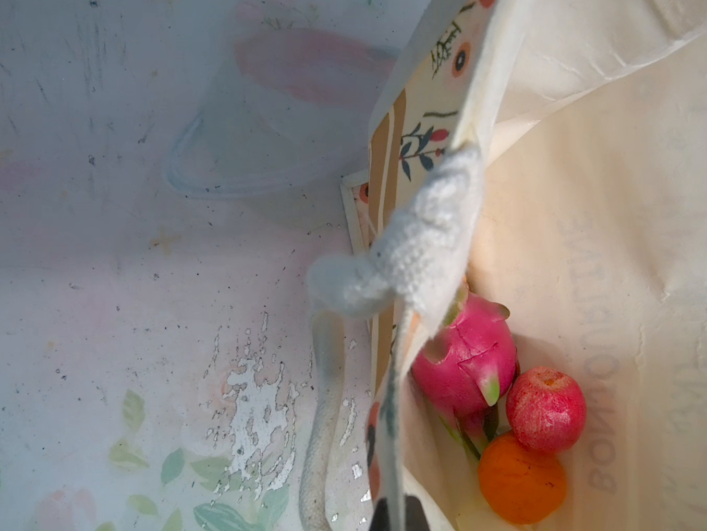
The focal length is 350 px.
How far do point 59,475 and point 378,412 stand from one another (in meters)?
0.331

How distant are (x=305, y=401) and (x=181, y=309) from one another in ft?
0.426

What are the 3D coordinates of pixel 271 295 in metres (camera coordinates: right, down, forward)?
(-0.073, 0.027, 0.332)

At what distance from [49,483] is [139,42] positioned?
34.8 cm

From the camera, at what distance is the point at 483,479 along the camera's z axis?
0.739ft

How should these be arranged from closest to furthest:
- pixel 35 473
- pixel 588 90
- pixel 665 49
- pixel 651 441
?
pixel 665 49 → pixel 588 90 → pixel 651 441 → pixel 35 473

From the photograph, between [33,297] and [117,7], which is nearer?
[33,297]

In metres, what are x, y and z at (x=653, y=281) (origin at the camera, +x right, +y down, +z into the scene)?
(0.204, 0.010, 0.213)

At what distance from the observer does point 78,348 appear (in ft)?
0.995

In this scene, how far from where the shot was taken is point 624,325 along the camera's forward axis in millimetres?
226

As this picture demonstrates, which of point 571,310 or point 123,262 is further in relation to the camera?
point 123,262

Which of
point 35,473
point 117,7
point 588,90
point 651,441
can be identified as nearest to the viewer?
point 588,90

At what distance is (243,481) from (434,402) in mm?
182

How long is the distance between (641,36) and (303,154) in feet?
0.911

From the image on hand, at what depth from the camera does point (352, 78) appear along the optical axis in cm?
38.5

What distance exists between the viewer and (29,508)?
0.279 metres

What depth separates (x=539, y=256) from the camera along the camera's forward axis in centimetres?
26.0

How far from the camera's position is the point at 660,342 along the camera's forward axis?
8.35 inches

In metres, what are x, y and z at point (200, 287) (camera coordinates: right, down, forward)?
(-0.131, 0.020, 0.324)

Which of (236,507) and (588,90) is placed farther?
(236,507)

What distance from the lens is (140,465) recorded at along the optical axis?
0.962 ft

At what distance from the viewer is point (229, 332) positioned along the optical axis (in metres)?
0.321

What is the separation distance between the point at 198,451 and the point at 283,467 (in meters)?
0.070
